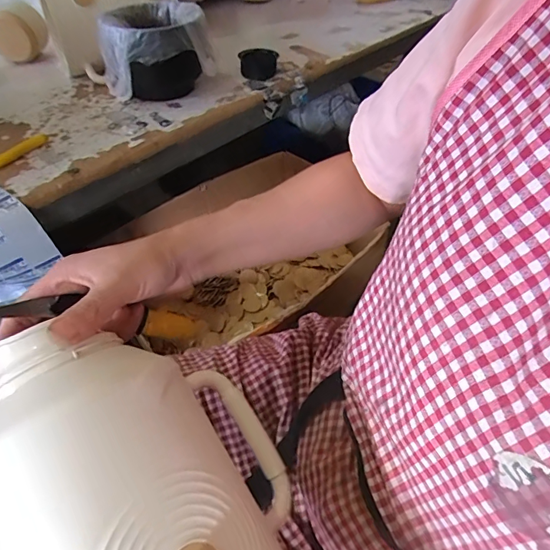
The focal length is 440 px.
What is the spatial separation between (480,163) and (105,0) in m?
0.671

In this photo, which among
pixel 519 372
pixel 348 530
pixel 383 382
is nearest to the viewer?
pixel 519 372

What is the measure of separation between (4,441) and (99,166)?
1.337 feet

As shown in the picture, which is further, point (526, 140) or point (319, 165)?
point (319, 165)

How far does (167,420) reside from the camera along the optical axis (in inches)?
9.70

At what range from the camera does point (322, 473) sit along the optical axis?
14.14 inches

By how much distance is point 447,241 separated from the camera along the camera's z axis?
8.83 inches

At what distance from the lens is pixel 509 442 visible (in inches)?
7.55

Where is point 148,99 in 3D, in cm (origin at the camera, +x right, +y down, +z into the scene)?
(-19.7, -27.5, 66.2)

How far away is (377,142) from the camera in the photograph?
14.04 inches

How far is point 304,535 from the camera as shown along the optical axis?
397 millimetres

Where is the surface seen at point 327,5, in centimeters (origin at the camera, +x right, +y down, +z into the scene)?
(13.6, -69.6, 110.1)

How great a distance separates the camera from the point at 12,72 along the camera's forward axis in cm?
75.0

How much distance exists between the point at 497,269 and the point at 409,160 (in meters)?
0.156

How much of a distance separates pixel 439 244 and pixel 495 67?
9.9cm

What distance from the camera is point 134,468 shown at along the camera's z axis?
222 mm

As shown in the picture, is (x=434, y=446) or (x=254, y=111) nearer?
(x=434, y=446)

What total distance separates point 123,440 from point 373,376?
161 mm

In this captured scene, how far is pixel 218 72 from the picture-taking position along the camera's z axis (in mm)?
702

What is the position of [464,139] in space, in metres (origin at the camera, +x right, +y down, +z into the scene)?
(0.104, -0.074, 0.240)

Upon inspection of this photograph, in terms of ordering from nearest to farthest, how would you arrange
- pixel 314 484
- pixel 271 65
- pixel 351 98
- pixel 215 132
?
pixel 314 484 < pixel 215 132 < pixel 271 65 < pixel 351 98

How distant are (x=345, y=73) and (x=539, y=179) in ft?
2.474

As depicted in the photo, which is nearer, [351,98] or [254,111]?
[254,111]
